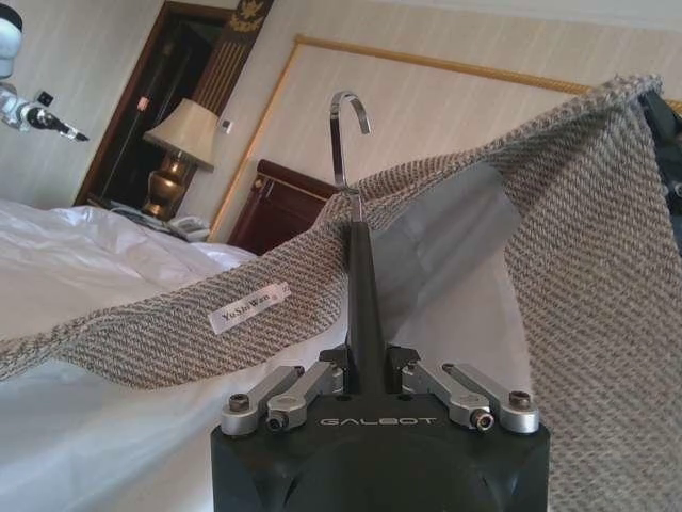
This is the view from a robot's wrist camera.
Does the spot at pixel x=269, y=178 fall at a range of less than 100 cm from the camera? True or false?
false
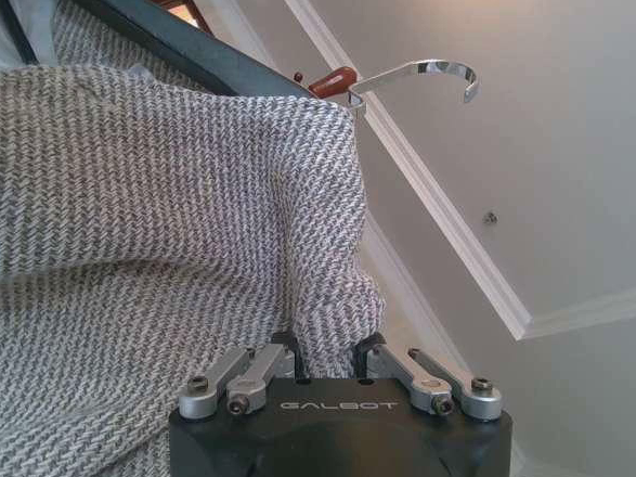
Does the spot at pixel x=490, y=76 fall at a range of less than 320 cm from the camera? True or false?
true
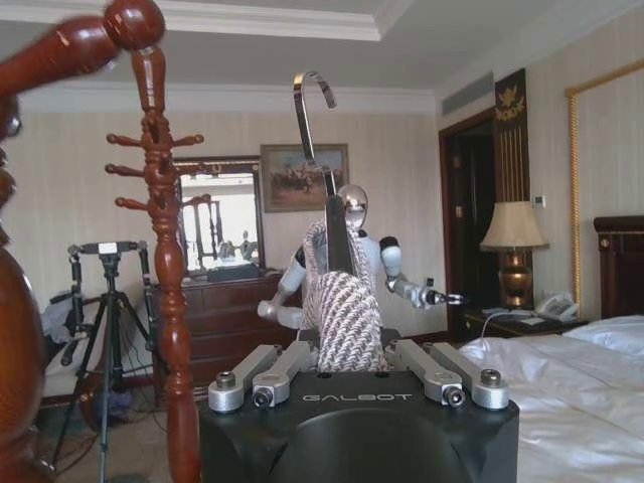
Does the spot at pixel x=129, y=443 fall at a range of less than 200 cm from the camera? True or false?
false
